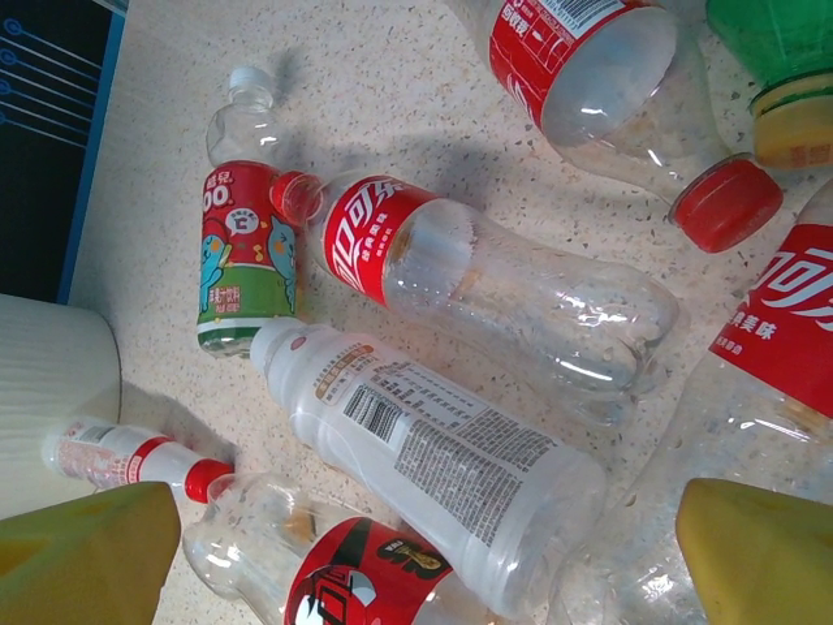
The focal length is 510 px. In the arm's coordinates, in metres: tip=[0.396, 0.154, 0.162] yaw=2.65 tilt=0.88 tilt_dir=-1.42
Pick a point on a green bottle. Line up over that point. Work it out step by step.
Green bottle: at (778, 38)
Spot straight below the gripper: (637, 458)
Gap right in the picture ≈ 0.067 m
Gap up in the picture ≈ 0.133 m
Picture right, in the arm's axes = (cos(yaw), sin(yaw)) = (cos(2.65), sin(2.65)) = (-0.882, 0.472)
Picture up, in the arm's axes = (-sin(yaw), cos(yaw)) = (-0.472, -0.882)
Move = gap right · picture right + gap up · picture up = 0.067 · (-0.882, 0.472) + 0.133 · (-0.472, -0.882) = (-0.122, -0.086) m
New position = tip + move = (0.396, 0.154) + (-0.122, -0.086) = (0.274, 0.068) m
Distance to move = √((-0.122)² + (-0.086)²) = 0.149 m
Lined up before moving (within 0.02 m)? 0.149 ≥ 0.02, so no
